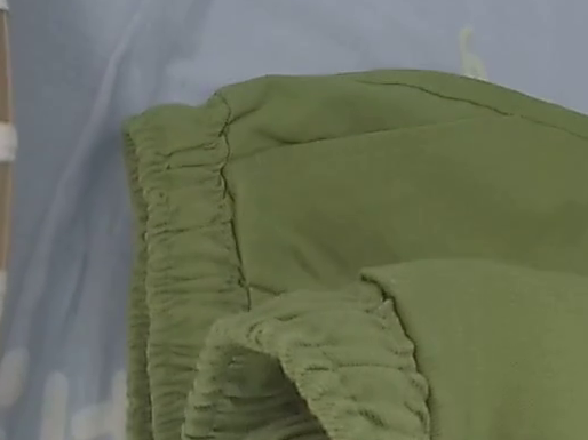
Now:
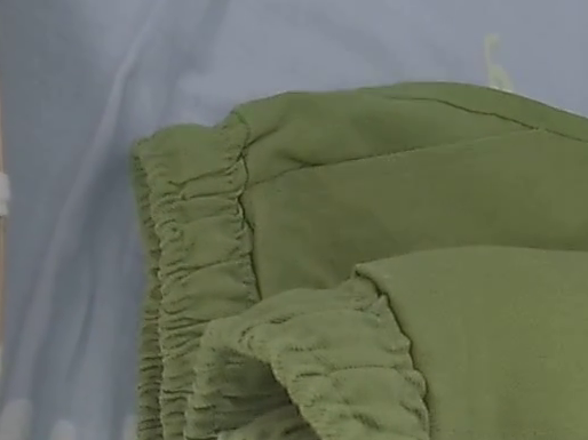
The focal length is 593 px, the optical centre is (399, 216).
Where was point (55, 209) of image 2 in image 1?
[55, 180]
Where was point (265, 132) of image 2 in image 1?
[246, 110]
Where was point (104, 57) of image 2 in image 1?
[100, 44]
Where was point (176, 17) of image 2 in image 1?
[166, 9]
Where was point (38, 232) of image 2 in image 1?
[37, 199]
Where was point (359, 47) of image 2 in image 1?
[338, 37]
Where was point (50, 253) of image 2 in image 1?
[50, 219]
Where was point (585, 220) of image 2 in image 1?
[558, 201]
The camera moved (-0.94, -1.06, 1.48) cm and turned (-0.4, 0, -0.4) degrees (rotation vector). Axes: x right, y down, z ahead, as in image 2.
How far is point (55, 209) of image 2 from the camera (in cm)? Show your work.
In image 1: (55, 180)
Lens distortion: too large to triangulate
Estimated depth ≈ 14.6 cm
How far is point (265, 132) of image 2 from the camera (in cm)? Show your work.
In image 1: (246, 110)
Lens distortion: small
With the camera's turn undone = (246, 110) rotated by (0.4, 0, 0.4) degrees = (247, 105)
Parallax in y = 105 - 132 = -27 px
Pixels from centre = 105 - 216 = -111 px
Depth = (focal length · move down - pixels from centre · move ahead) / parallax = (593 · (-1.06) - (-111) · 1.48) / (-27) = (-628.58 - (-164.28)) / (-27) = -464.3 / (-27) = 17.2 cm
